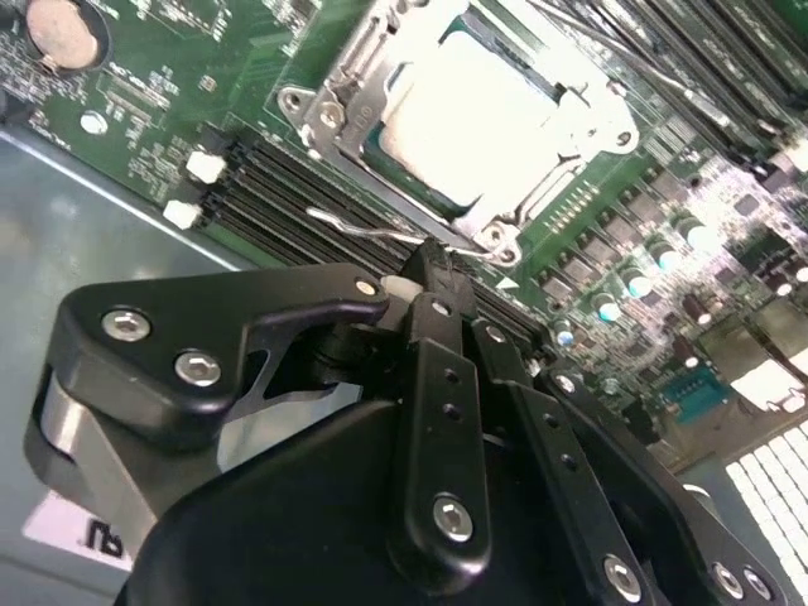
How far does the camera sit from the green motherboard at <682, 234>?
17.8 cm.
